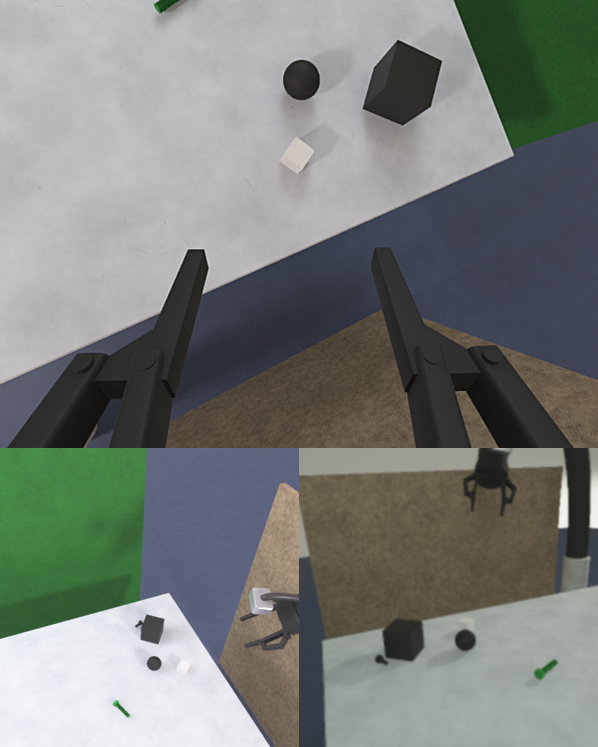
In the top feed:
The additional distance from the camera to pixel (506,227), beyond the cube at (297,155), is 828 millimetres.
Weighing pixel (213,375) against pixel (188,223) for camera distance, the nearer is pixel (188,223).
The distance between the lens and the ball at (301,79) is 329 millimetres.
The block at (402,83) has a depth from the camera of 336 millimetres.
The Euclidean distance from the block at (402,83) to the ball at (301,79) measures 104 millimetres.
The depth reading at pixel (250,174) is 348 millimetres.
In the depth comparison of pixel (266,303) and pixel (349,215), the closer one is pixel (349,215).
